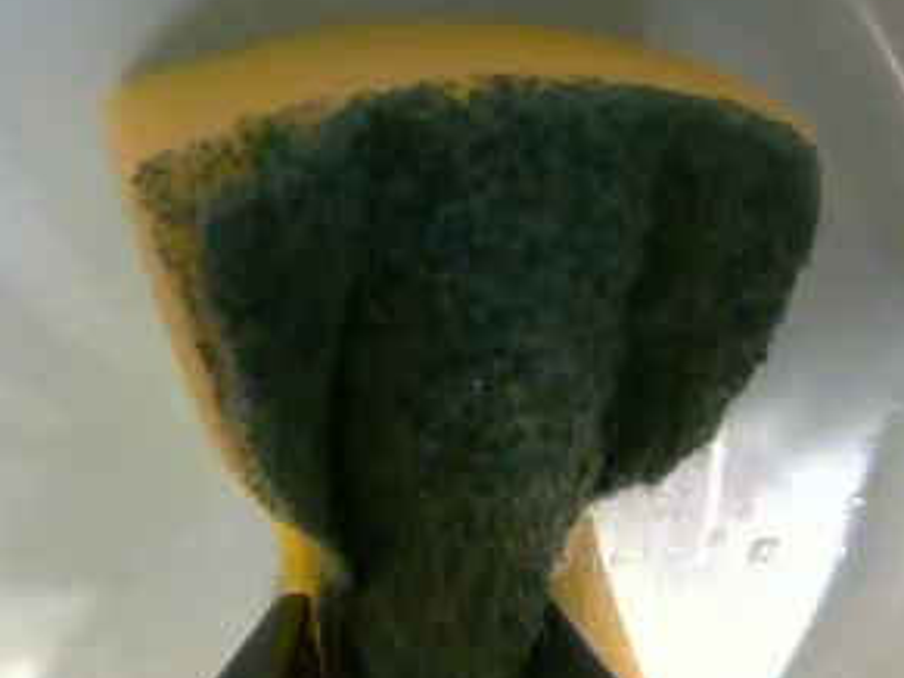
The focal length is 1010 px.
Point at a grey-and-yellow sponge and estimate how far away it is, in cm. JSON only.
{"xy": [476, 225], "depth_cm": 6.9}
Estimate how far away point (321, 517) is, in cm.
7.3
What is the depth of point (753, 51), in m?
0.107
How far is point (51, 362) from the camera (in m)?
0.096
